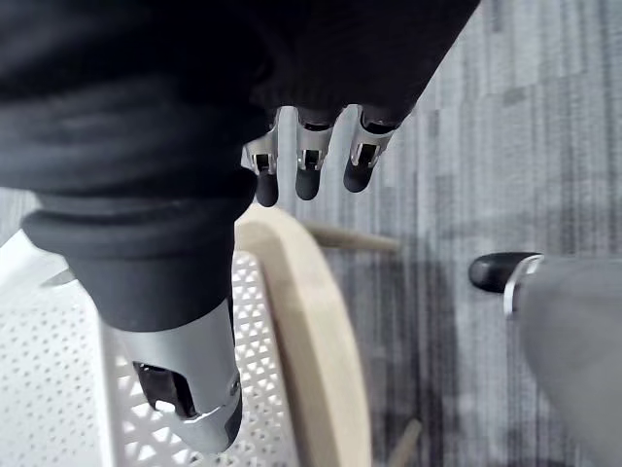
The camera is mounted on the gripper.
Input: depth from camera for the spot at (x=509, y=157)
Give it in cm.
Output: 50.1 cm
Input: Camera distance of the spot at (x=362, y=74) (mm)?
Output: 72 mm
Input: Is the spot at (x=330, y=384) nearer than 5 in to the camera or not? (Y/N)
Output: N
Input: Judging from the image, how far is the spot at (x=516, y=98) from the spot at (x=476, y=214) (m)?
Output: 0.205 m
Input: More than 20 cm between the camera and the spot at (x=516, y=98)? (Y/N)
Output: Y
